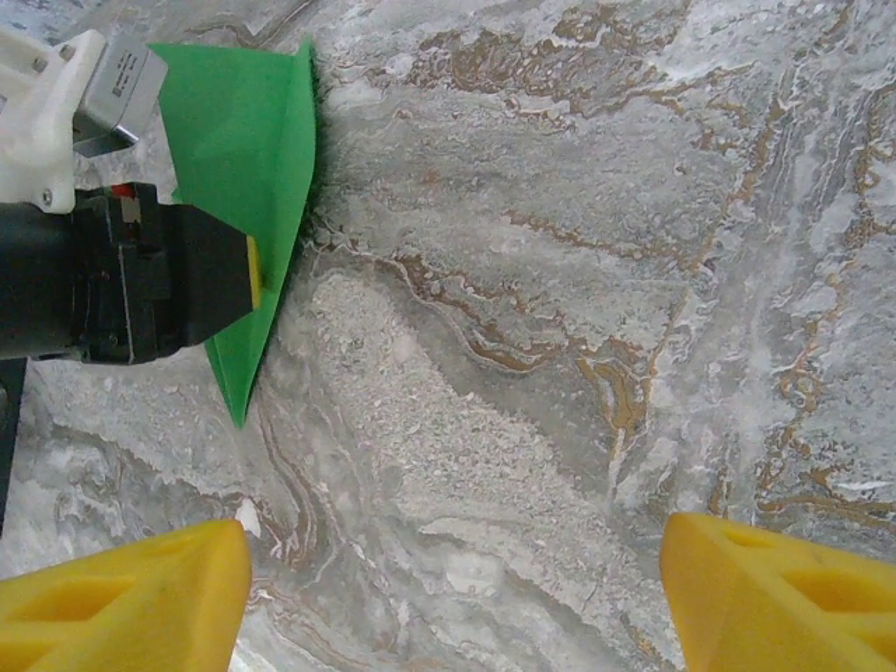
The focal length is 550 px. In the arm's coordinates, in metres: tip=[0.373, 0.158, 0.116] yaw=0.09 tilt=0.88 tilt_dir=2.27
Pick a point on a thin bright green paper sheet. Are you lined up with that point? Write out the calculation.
Thin bright green paper sheet: at (238, 105)
Going straight down, the gripper lands at: (632, 506)
Gap right in the picture: about -0.171 m
Gap up in the picture: about 0.198 m
Picture right, in the arm's axes = (cos(yaw), sin(yaw)) = (cos(0.09), sin(0.09)) = (0.996, 0.090)
Picture up, in the arm's axes = (-sin(yaw), cos(yaw)) = (-0.090, 0.996)
Move = gap right * picture right + gap up * picture up = -0.171 * (0.996, 0.090) + 0.198 * (-0.090, 0.996) = (-0.188, 0.182) m
New position = tip + move = (0.373, 0.158) + (-0.188, 0.182) = (0.185, 0.340) m
Distance to move = sqrt((-0.188)^2 + 0.182^2) = 0.262 m
Lined up (within 0.02 m)? 0.262 >= 0.02, so no
